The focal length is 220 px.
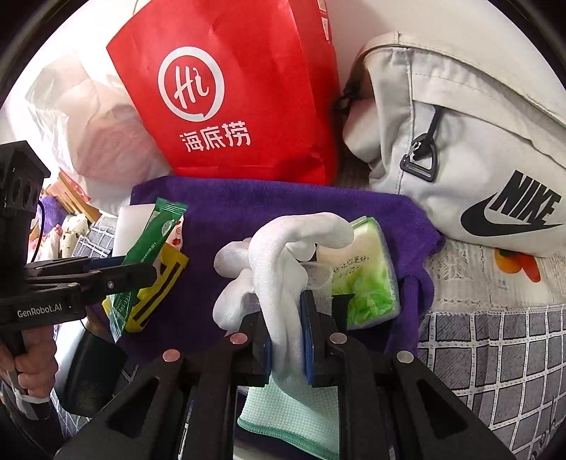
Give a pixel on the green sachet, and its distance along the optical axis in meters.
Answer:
(149, 244), 0.151 meters

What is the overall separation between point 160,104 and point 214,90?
82 mm

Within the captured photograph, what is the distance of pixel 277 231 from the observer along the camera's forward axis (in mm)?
97

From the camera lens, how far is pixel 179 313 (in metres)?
0.180

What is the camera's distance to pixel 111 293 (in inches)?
4.21

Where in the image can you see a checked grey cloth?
(495, 354)

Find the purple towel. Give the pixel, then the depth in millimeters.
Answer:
[276,202], 220 millimeters

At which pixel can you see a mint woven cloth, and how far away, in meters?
[290, 414], 0.086 meters

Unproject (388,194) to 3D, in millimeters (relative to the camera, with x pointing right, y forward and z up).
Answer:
(88, 174, 41)

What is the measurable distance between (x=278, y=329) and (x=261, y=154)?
0.553 feet

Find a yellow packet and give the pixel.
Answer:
[159,283]

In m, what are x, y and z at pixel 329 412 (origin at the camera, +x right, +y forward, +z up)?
(0.021, 0.082, -0.085)

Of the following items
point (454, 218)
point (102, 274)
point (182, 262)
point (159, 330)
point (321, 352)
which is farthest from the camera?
point (182, 262)

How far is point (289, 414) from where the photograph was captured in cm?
8.6

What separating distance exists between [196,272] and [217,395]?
0.569 feet

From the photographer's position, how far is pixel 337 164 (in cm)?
23.3

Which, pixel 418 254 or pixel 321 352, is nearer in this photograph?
pixel 321 352

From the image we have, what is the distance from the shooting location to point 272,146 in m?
0.189

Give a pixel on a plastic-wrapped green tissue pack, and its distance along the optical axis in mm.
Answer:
(364, 276), 135 mm

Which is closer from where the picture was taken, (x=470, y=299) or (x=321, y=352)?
(x=321, y=352)

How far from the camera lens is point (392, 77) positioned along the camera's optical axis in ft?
0.389

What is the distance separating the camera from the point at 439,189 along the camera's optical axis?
0.143 metres

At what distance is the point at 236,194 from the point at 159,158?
16.4 cm
